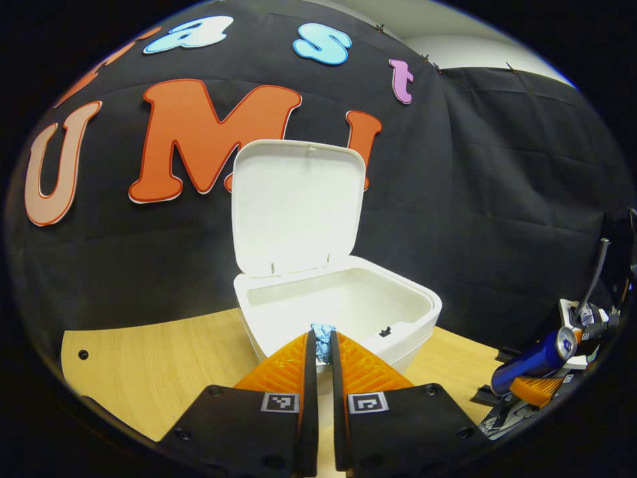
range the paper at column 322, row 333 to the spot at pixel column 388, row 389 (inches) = 3.1
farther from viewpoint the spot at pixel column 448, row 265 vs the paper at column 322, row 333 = spot at pixel column 448, row 265
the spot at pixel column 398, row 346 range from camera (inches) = 7.0
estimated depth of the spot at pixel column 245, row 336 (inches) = 19.5
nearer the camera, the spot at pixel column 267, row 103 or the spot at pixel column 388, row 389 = spot at pixel column 388, row 389
